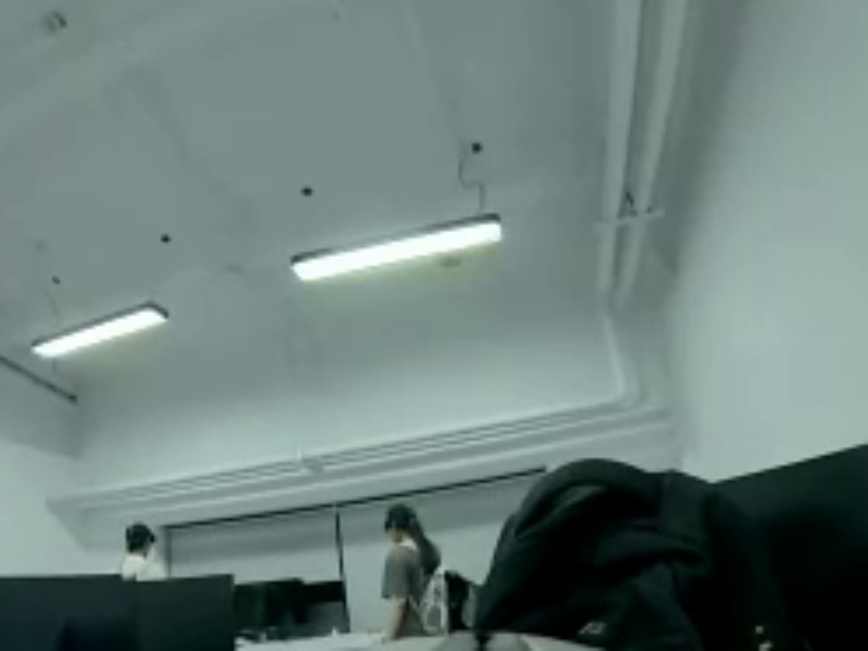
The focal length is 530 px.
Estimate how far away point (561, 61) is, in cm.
237.3
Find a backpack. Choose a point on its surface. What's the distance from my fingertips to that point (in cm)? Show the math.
Where the fingertips would meet: pixel (463, 641), depth ~ 10.7 cm
Backpack: pixel (628, 561), depth ~ 50.0 cm
Ahead = object depth - fingertip depth = 50.0 - 10.7 = 39.3 cm
Right of the fingertips ~ 13.7 cm
Down from the fingertips ~ 11.4 cm
Straight-line distance = sqrt(ahead**2 + right**2 + down**2) = sqrt(39.3**2 + 13.7**2 + 11.4**2) = 43.2 cm
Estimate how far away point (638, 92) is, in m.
2.08
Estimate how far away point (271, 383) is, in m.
3.97
